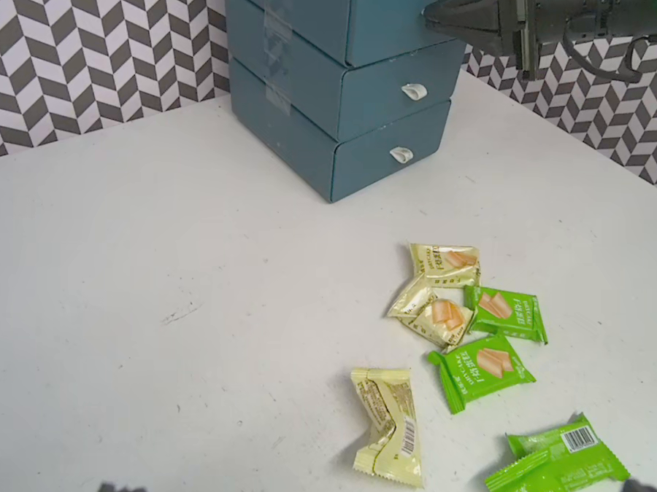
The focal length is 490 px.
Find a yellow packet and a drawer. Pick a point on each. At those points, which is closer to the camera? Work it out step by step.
Yellow packet: at (387, 458), depth ≈ 34.6 cm
Drawer: at (348, 100), depth ≈ 47.3 cm
Comparison: 34.6 < 47.3
Answer: yellow packet
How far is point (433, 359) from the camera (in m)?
0.422
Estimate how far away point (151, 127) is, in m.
0.605
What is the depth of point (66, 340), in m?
0.391
